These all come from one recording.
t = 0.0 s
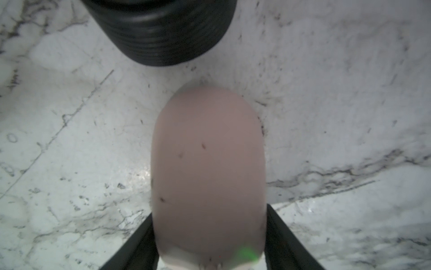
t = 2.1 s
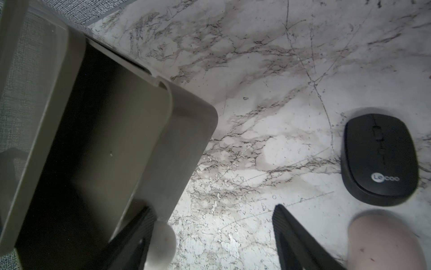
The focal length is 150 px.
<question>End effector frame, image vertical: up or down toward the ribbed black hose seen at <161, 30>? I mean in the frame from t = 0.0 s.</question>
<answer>up</answer>
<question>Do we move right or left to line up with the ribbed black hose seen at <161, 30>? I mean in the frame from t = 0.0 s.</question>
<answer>left</answer>
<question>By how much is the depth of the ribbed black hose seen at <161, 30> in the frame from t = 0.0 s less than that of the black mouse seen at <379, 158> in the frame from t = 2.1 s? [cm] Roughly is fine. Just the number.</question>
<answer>11</answer>
